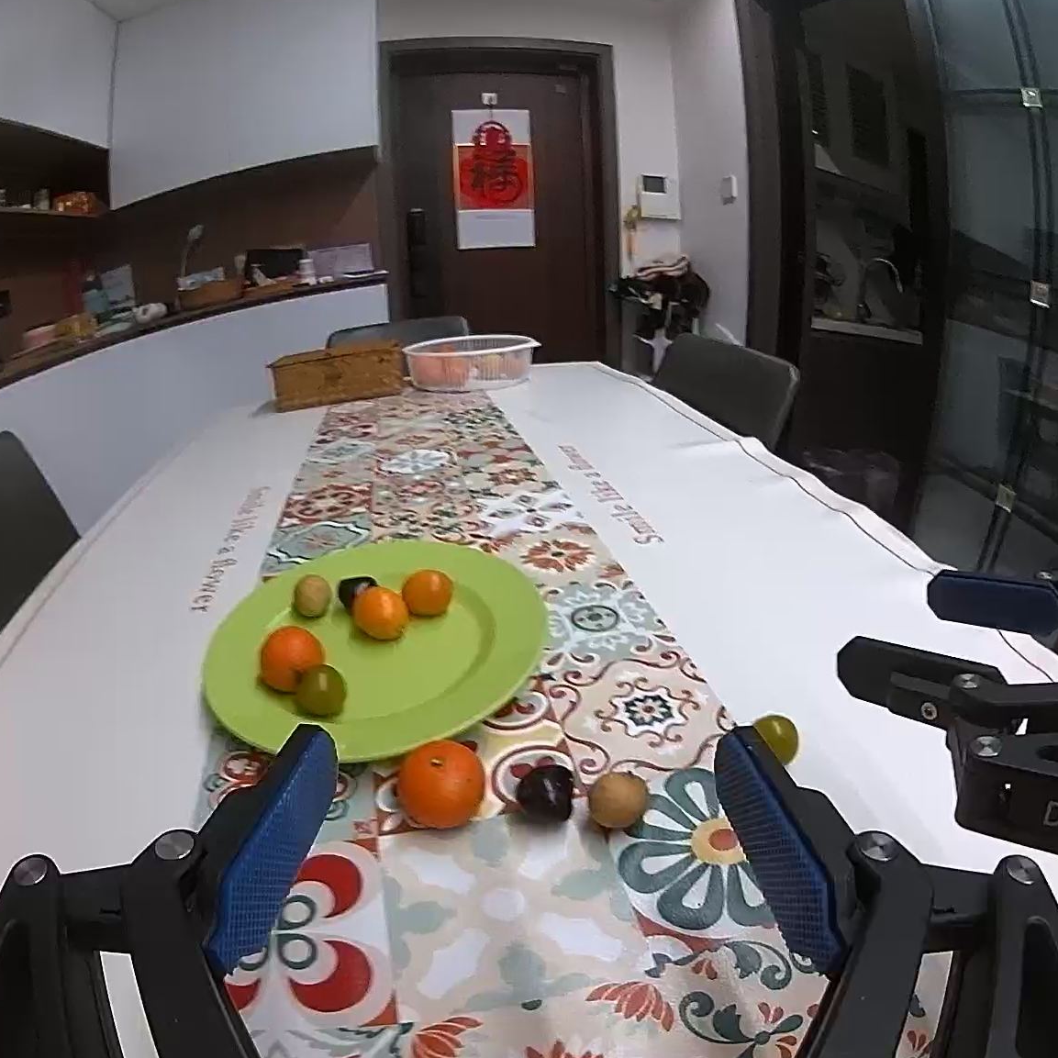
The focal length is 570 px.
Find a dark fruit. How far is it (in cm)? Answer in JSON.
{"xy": [544, 796], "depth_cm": 22.9}
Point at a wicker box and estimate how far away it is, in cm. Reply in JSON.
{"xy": [361, 370], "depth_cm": 97.5}
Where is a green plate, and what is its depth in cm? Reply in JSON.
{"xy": [417, 688], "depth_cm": 31.3}
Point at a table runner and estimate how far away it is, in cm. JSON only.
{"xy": [570, 986], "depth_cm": 17.0}
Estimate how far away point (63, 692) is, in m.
0.310
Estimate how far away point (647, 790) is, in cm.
23.1
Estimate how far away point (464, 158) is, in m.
1.893
